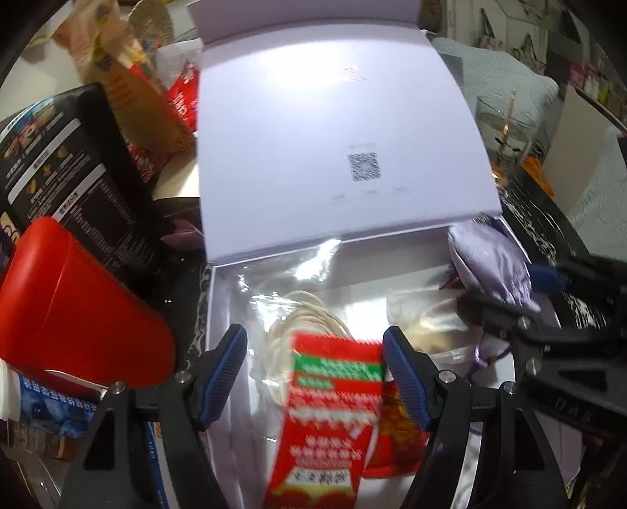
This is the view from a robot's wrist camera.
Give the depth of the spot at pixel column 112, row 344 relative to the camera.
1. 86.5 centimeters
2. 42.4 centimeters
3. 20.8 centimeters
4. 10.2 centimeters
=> 4
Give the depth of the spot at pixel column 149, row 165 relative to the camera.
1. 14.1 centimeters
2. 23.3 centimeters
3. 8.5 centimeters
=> 2
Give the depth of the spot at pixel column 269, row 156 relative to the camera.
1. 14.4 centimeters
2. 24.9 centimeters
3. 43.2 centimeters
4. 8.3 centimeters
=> 1
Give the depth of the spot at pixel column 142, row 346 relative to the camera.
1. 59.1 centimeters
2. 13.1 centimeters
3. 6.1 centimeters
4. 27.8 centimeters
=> 2
